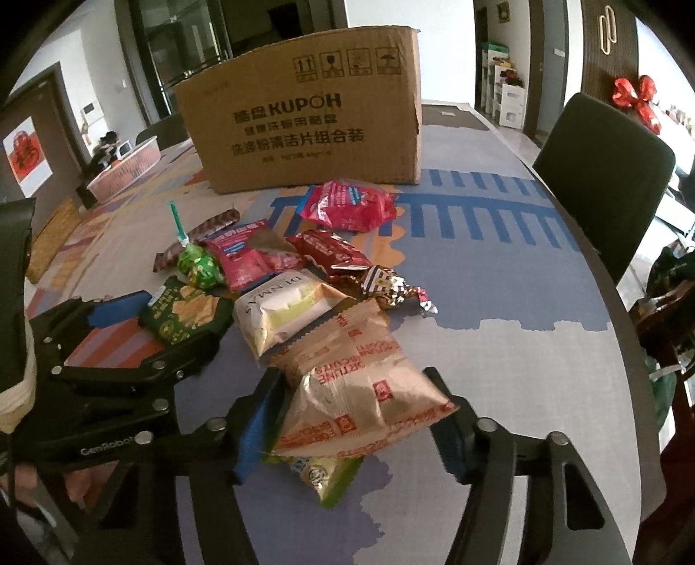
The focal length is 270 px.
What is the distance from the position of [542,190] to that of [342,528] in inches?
12.87

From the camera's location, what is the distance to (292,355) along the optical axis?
0.11 metres

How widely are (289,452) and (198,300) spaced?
12.5cm

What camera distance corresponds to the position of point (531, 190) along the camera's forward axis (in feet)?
0.71

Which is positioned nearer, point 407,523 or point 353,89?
point 407,523

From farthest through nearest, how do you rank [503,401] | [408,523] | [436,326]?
[436,326] → [503,401] → [408,523]

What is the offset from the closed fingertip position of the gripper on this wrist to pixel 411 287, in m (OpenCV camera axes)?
(0.031, -0.043, 0.013)

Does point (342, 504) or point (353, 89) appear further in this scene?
point (353, 89)

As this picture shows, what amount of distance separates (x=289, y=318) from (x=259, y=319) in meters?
0.01

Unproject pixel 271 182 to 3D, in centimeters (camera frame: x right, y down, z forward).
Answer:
(-8.3, -12.2, 25.2)

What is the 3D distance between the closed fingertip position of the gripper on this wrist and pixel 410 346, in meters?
0.03

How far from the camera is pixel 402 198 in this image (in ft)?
0.72

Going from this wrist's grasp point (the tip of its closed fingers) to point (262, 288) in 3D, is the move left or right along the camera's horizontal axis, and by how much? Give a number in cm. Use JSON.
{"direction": "left", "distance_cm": 4.9}

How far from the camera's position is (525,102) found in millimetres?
2044

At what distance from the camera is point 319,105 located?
177 millimetres

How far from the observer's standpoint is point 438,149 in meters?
0.29

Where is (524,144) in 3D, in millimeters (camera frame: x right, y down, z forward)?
(1867, -1668, 2079)

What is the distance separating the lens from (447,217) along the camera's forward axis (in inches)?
7.80

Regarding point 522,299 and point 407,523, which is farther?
point 522,299

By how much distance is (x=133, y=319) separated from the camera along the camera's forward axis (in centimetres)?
17.5

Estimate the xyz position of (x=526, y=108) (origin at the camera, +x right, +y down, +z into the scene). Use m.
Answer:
(2.096, -2.292, 2.075)

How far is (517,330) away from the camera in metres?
0.13

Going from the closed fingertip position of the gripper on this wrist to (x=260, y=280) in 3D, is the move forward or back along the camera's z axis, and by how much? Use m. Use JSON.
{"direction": "forward", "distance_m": 0.031}

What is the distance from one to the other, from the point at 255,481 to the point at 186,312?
116 millimetres

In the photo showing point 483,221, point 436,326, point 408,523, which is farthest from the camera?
point 483,221

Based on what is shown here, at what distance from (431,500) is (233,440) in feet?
0.28
